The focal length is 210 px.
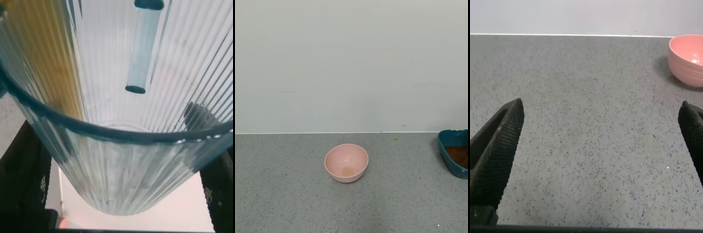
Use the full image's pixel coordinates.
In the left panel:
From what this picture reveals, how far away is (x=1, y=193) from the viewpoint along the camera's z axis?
0.067 meters

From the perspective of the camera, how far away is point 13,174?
0.073m

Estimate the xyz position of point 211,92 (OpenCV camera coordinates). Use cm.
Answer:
(5.0, -1.2, 11.4)

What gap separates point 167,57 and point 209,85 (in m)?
0.032

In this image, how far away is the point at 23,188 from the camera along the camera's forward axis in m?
0.069

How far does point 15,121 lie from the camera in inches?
13.00

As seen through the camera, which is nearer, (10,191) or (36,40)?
(10,191)

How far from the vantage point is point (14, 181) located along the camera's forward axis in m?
0.071

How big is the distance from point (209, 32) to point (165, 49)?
0.088ft

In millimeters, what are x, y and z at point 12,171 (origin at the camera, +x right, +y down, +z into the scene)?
(-38, 20, 74)

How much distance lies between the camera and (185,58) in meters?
0.125

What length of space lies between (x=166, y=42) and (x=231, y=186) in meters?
0.086

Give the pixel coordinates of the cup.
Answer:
[146, 110]

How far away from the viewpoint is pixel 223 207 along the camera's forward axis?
8.5cm

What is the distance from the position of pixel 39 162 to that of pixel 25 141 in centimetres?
1.1

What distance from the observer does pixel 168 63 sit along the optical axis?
0.438 feet
